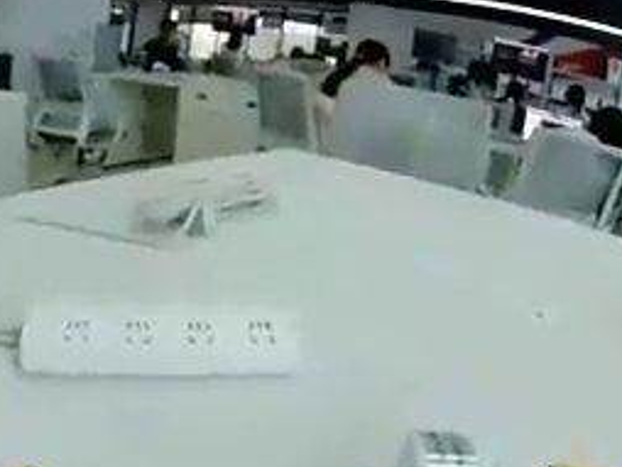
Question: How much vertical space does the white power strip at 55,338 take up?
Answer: It's 1.1 in tall.

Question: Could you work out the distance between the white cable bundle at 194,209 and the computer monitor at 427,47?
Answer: It comes to 193.5 in.

